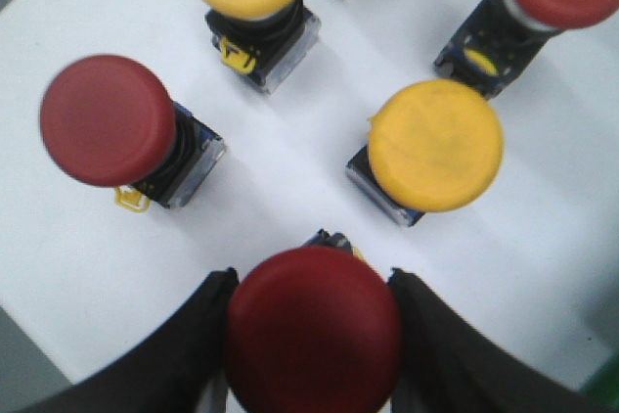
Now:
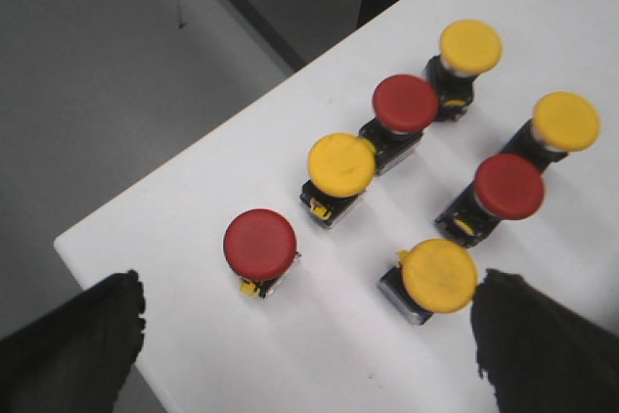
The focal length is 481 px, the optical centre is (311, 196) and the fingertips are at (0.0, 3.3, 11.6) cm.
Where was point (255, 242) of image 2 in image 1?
[92, 122]
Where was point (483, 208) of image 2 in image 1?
[519, 16]
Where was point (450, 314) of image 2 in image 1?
[454, 211]
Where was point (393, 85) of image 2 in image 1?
out of view
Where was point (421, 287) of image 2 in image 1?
[401, 170]
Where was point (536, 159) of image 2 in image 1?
out of view
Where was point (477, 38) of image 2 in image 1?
out of view
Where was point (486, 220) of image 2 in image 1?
[521, 43]
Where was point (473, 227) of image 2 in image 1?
[497, 60]
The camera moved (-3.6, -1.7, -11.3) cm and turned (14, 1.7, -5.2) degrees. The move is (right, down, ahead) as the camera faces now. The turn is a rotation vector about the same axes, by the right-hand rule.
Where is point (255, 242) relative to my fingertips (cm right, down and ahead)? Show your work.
In image 1: (92, 122)
Lens distortion: small
Without the rotation = (92, 122) rotated by (-14, -1.7, 5.2) degrees = (80, 220)
Shift in x = 80 - 255 = -175 px
Pixels from centre = 80 - 311 = -231 px
Depth = (focal length * move right - pixels from centre * move ahead) / shift = (481 * (-3.6) - (-231) * (-11.3)) / (-175) = (-1731.6 - 2610.3) / (-175) = -4341.9 / (-175) = 24.8 cm
Right of the camera = (x - centre x) * depth / focal length = (255 - 311) * 24.8 / 481 = -2.9 cm
Down from the camera = (y - centre y) * depth / focal length = (242 - 196) * 24.8 / 481 = 2.4 cm
Offset = (right, down, depth) - fingertips = (-2.9, 2.4, 24.8) - (0.0, 3.3, 11.6) = (-2.9, -0.9, 13.2) cm
If I closed now, would that point be between the fingertips? no
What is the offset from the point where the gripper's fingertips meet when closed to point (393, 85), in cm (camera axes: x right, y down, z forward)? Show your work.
In image 1: out of view, so can't triangulate
Depth by eye ~ 28.3 cm
Right of the camera = (x - centre x) * depth / focal length = (393 - 311) * 28.3 / 481 = 4.8 cm
Down from the camera = (y - centre y) * depth / focal length = (85 - 196) * 28.3 / 481 = -6.5 cm
Offset = (right, down, depth) - fingertips = (4.8, -6.5, 28.3) - (0.0, 3.3, 11.6) = (4.8, -9.8, 16.7) cm
If I closed now, would that point be between the fingertips? no
